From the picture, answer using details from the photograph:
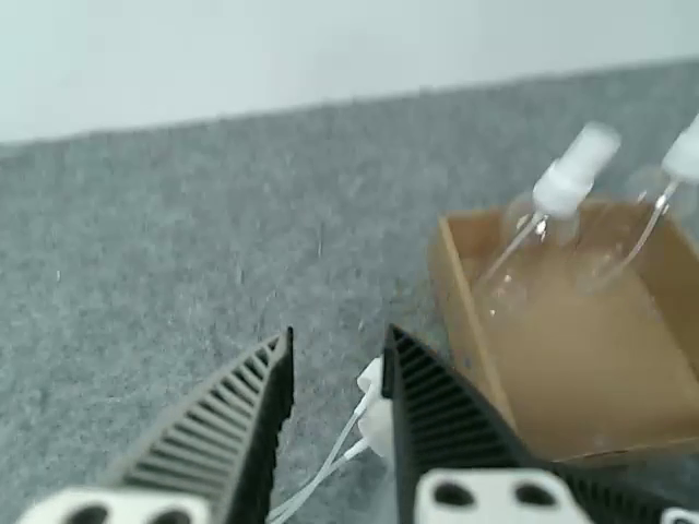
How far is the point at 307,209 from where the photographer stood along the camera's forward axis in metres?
0.36

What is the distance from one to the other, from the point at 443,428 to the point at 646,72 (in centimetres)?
47.6

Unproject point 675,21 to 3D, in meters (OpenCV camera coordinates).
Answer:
(0.300, -0.225, 0.449)

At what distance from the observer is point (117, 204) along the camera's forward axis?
1.195 feet

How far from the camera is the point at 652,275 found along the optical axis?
317mm

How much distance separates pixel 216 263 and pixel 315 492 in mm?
156

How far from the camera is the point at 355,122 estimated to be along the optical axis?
411 mm

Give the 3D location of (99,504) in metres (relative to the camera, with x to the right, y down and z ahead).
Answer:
(-0.035, 0.034, 0.069)

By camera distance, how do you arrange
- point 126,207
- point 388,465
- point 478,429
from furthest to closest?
1. point 126,207
2. point 388,465
3. point 478,429

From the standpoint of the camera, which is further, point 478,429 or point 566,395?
point 566,395

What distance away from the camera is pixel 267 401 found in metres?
0.10

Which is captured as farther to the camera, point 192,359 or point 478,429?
point 192,359

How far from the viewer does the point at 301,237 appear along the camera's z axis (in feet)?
1.12

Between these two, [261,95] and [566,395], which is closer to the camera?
[566,395]

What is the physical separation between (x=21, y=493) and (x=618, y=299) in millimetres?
364

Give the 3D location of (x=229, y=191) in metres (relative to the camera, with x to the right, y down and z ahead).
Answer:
(-0.089, -0.056, 0.368)

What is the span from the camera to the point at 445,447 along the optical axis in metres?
0.09

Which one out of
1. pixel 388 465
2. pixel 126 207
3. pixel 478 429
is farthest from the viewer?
pixel 126 207

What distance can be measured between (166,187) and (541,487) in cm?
35.6

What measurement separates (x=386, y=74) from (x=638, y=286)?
0.27 m

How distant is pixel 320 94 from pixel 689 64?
333mm

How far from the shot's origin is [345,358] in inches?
11.42

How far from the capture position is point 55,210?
363mm
